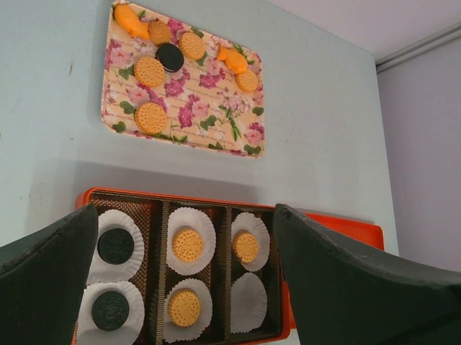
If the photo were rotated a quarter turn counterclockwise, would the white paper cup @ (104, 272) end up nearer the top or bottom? bottom
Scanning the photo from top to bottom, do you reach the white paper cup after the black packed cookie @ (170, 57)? yes
